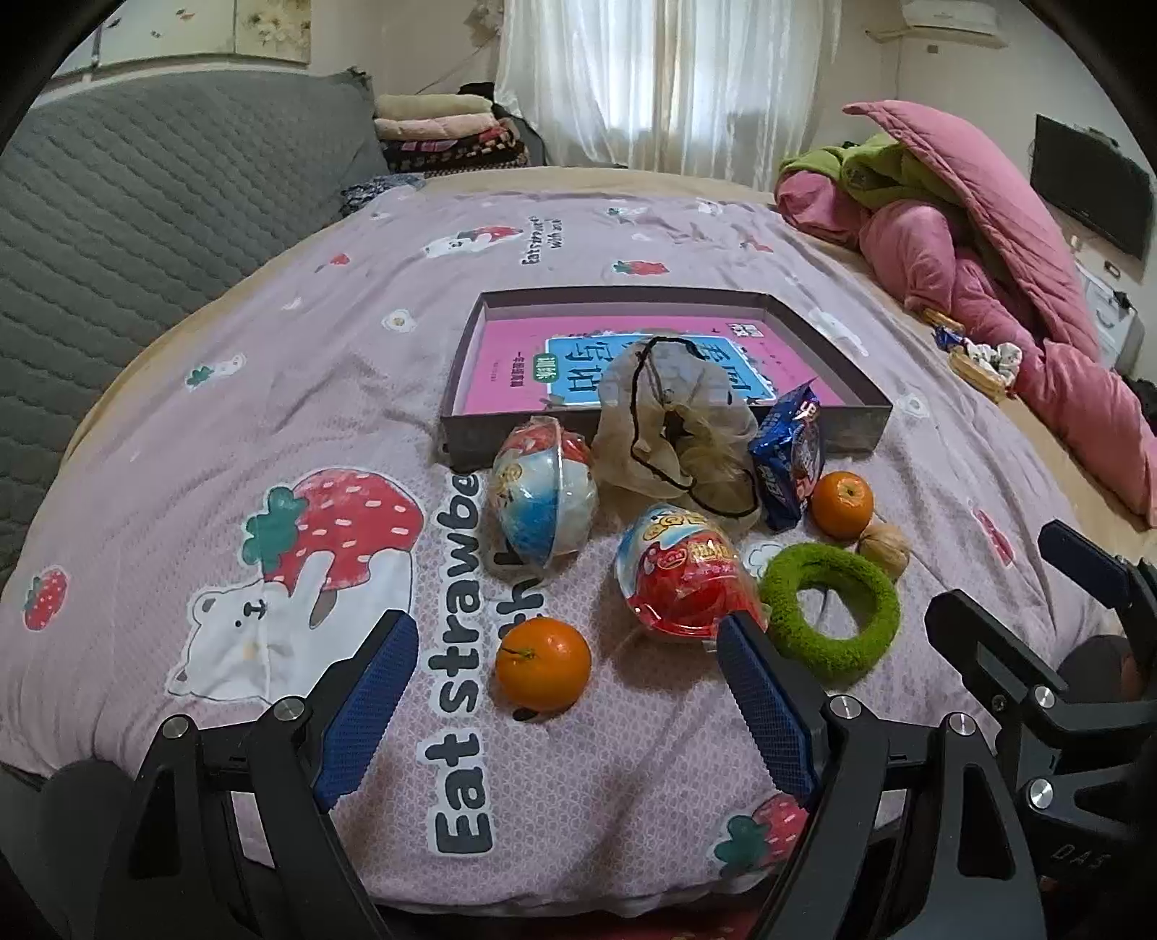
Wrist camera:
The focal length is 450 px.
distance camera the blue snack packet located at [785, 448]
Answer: Roughly 21.0 cm.
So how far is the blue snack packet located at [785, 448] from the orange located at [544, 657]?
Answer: Roughly 15.6 cm.
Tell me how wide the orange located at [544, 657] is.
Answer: Roughly 3.6 cm.
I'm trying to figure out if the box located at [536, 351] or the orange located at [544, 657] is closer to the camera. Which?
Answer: The orange.
